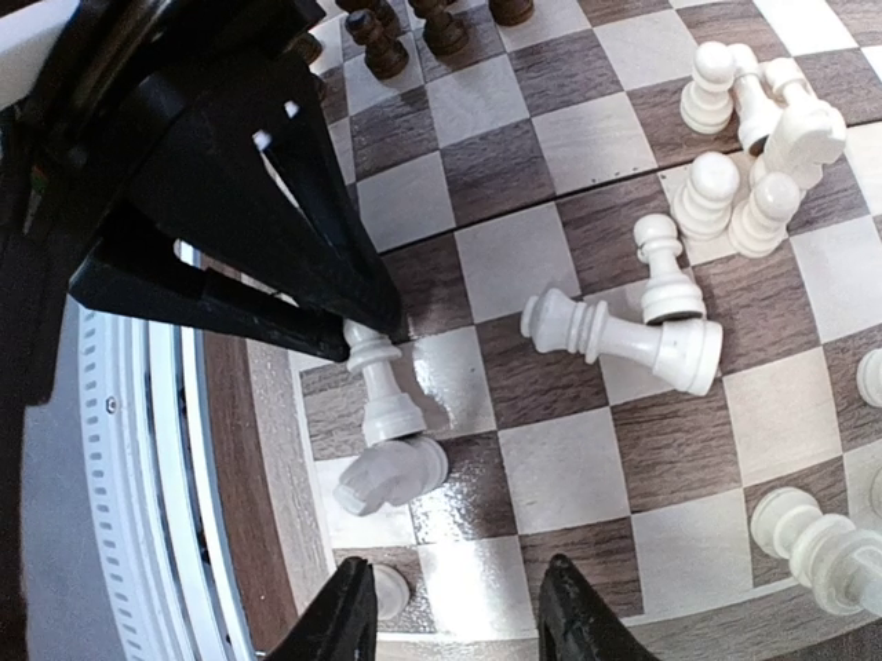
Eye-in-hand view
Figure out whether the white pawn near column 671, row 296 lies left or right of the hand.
Right
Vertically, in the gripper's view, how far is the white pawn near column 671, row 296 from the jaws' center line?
5.4 cm up
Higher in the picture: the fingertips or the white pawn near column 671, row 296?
The white pawn near column 671, row 296
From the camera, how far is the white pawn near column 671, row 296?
9.8 cm
